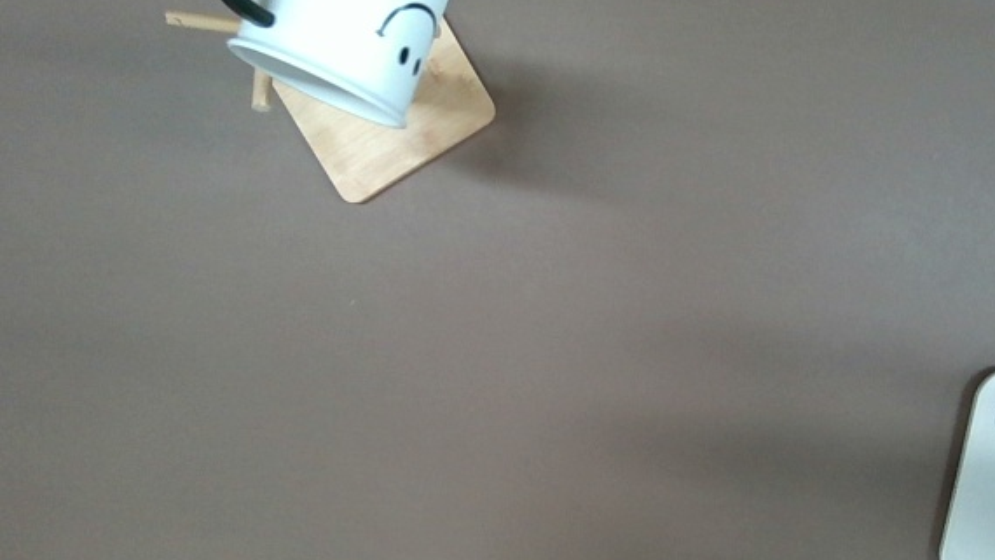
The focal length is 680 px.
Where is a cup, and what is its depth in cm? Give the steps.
Pixel: (343, 11)
Endpoints: (241, 25), (439, 25)
Size in pixels = 439 - 241 = 198 px
Actual size ≈ 8.8 cm
Depth = focal length * actual size / size in pixels = 680 * 8.8 / 198 = 30.2 cm
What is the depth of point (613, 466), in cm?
65.6
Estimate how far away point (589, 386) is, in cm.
64.4
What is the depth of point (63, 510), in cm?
67.5
